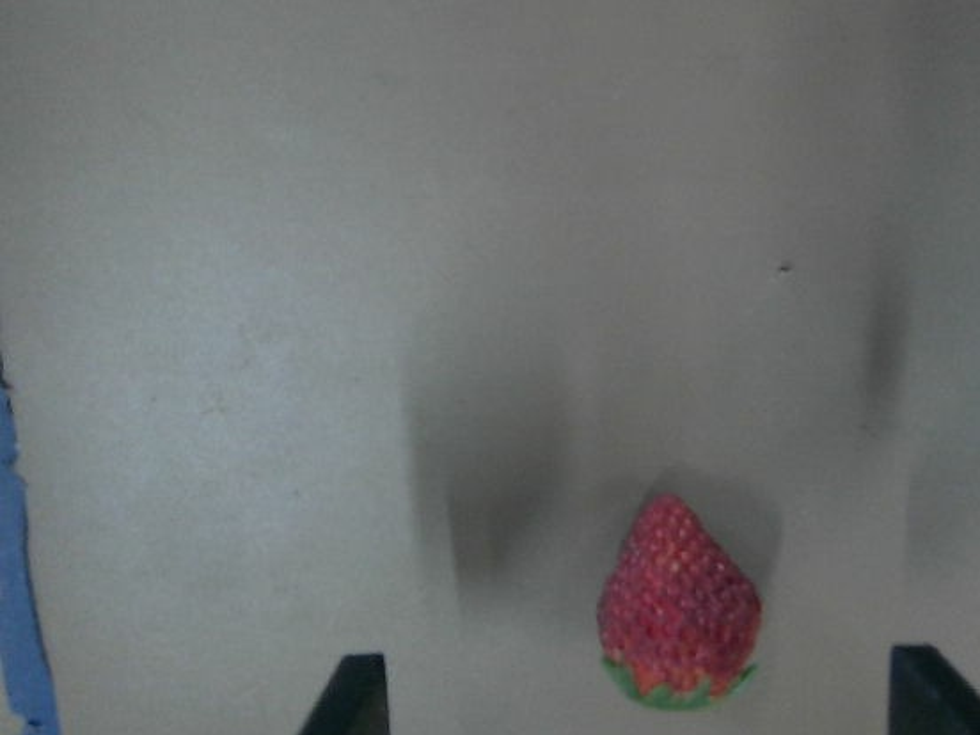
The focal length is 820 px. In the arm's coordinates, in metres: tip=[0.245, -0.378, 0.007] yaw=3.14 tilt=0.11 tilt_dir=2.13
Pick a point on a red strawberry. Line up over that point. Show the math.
Red strawberry: at (680, 609)
Going straight down, the gripper lands at: (633, 668)
Gap right in the picture: about 0.008 m
Gap up in the picture: about 0.016 m
Picture right, in the arm's axes = (cos(yaw), sin(yaw)) = (cos(3.14), sin(3.14)) = (-1.000, 0.002)
Picture up, in the arm's axes = (-sin(yaw), cos(yaw)) = (-0.002, -1.000)
Move = gap right * picture right + gap up * picture up = 0.008 * (-1.000, 0.002) + 0.016 * (-0.002, -1.000) = (-0.008, -0.016) m
Goal = tip + move = (0.245, -0.378) + (-0.008, -0.016) = (0.237, -0.394) m
Distance to move = sqrt((-0.008)^2 + (-0.016)^2) = 0.018 m
Lined up before moving (within 0.02 m)? 0.018 < 0.02, so yes
